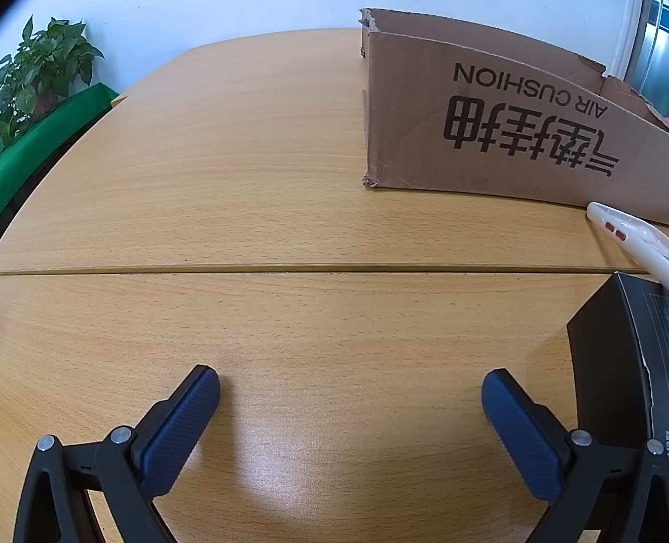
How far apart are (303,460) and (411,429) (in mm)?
42

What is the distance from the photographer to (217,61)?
1.463 feet

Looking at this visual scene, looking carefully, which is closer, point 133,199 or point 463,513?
point 463,513

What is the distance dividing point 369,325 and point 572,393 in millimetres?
102

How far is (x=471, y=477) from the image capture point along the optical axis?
0.089 meters

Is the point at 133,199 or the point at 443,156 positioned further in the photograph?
the point at 133,199

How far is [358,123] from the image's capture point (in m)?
0.240

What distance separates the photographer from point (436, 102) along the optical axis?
13.4cm

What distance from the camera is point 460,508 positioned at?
82 mm

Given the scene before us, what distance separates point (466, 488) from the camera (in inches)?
3.41

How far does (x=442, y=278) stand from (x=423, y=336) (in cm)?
3.3

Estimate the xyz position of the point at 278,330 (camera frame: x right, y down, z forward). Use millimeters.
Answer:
(-24, 25, 131)

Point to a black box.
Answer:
(662,383)

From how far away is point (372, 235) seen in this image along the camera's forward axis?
0.161 metres

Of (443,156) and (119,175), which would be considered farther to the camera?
(119,175)

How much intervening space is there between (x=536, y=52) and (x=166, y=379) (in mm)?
572

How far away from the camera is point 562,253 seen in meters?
0.149

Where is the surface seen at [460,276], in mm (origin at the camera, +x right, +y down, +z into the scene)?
(62, 2, 143)
